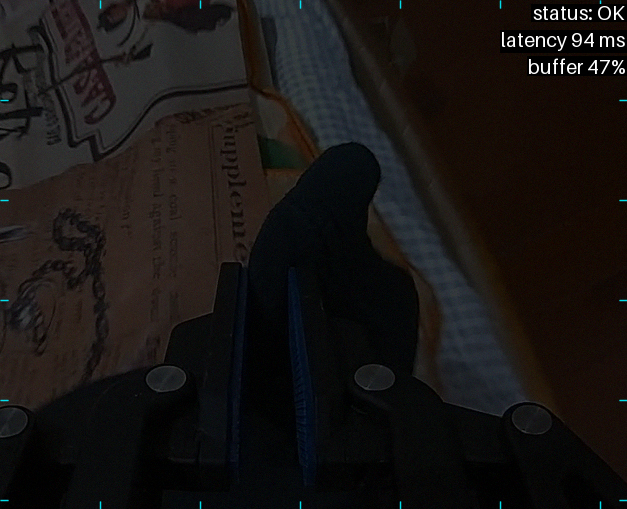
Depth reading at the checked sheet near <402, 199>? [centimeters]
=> 44.2
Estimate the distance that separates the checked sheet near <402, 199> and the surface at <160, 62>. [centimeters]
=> 24.5
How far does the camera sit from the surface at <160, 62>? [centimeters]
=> 40.5
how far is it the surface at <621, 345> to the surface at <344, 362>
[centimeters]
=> 82.9
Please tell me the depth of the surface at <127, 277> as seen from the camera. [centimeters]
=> 30.7
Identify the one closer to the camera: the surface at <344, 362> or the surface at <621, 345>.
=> surface at <344, 362>
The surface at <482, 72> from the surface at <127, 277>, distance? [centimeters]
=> 102.6
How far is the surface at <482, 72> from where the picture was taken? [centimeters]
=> 108.3
